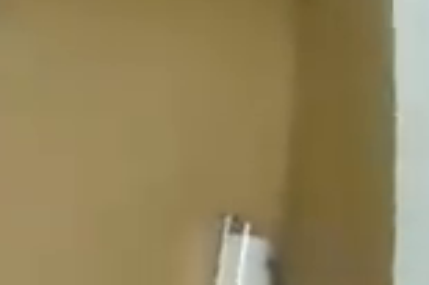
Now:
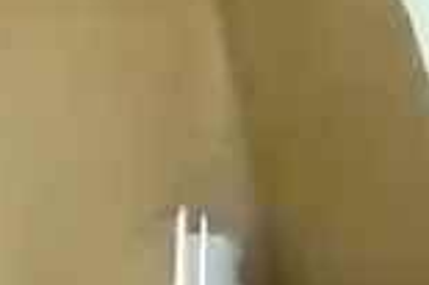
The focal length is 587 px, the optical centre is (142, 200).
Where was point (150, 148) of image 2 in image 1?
[217, 158]
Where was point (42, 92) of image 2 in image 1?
[149, 96]
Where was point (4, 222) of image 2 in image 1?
[96, 180]
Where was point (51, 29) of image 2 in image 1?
[167, 51]
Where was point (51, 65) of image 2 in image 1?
[161, 77]
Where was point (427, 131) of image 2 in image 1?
[390, 170]
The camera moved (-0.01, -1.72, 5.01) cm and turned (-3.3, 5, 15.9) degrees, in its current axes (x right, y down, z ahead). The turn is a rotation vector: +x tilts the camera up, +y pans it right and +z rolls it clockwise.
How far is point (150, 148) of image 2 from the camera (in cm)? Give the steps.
Same point in image 1: (217, 158)
Lens distortion: small
With the camera's turn undone = (217, 158) rotated by (3.3, -5, -15.9) degrees = (147, 113)
Parallax in y = 113 - 148 = -35 px
Pixels from centre = 113 - 200 = -87 px
Depth = (focal length * move down - pixels from centre * move ahead) / parallax = (587 * (-1.72) - (-87) * 5.01) / (-35) = (-1009.64 - (-435.87)) / (-35) = -573.77 / (-35) = 16.4 cm
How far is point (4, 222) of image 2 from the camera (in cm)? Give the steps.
Same point in image 1: (96, 180)
Lens distortion: small
With the camera's turn undone = (96, 180) rotated by (3.3, -5, -15.9) degrees = (36, 167)
Parallax in y = 167 - 222 = -55 px
Pixels from centre = 167 - 200 = -33 px
Depth = (focal length * move down - pixels from centre * move ahead) / parallax = (587 * (-1.72) - (-33) * 5.01) / (-55) = (-1009.64 - (-165.33)) / (-55) = -844.31 / (-55) = 15.4 cm
